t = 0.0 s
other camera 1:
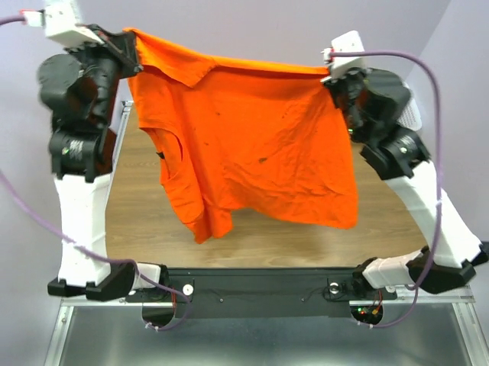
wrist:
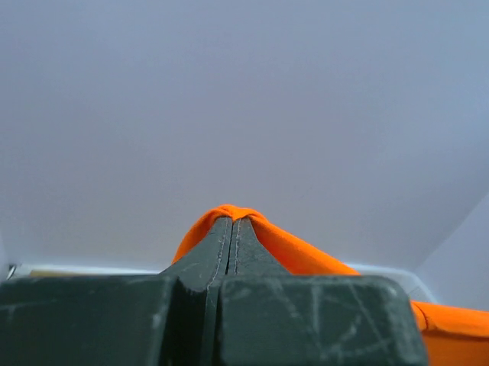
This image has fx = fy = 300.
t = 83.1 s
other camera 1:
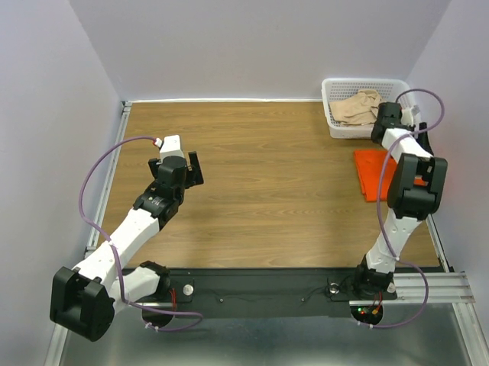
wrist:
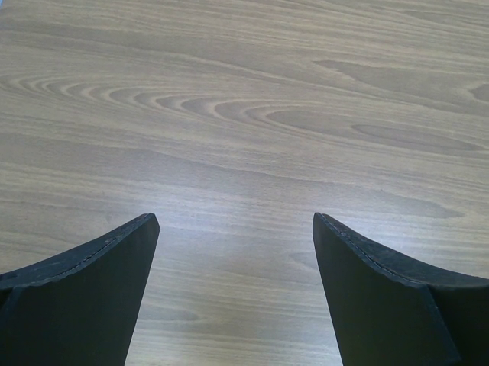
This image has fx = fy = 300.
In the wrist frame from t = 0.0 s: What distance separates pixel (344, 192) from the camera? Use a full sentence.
The depth of pixel (344, 192) is 74.8 cm.

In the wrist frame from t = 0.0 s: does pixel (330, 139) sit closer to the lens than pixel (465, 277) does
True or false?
True.

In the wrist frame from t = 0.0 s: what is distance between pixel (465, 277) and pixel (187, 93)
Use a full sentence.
Measured in 3D, the distance from pixel (465, 277) to pixel (187, 93) is 90.0 cm.

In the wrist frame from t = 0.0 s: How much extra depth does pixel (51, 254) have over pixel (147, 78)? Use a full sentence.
From the camera, pixel (51, 254) is more distant than pixel (147, 78) by 20.2 cm.

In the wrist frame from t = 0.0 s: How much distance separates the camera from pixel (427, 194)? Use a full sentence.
From the look of it, pixel (427, 194) is 79.8 cm from the camera.

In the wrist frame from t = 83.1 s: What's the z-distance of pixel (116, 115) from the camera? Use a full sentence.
The image puts pixel (116, 115) at a depth of 31.2 cm.

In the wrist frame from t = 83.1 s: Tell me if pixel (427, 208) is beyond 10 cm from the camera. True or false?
True.

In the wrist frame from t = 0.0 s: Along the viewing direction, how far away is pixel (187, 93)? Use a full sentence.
From the lens, pixel (187, 93) is about 54.3 cm away.

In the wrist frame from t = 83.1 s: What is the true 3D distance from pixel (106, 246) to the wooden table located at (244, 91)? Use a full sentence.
The estimated distance from the wooden table located at (244, 91) to pixel (106, 246) is 26.3 cm.

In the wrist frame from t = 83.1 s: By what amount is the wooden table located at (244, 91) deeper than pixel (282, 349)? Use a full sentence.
How much farther the wooden table located at (244, 91) is than pixel (282, 349) from the camera: 5.2 cm.

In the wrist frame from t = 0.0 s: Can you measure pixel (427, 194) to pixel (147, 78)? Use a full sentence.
The distance from pixel (427, 194) to pixel (147, 78) is 74.5 cm.

